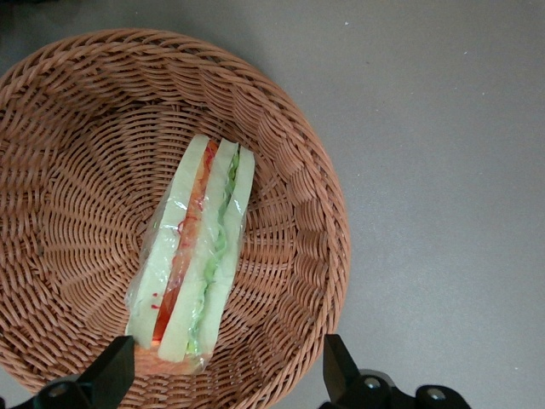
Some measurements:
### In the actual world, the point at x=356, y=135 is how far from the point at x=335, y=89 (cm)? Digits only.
3.9

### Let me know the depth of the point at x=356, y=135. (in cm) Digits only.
25.8

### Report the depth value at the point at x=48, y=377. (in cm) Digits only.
25.5

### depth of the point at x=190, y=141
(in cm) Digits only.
25.1

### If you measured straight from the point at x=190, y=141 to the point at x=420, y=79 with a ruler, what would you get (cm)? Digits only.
18.0

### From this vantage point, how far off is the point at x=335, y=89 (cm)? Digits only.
25.4

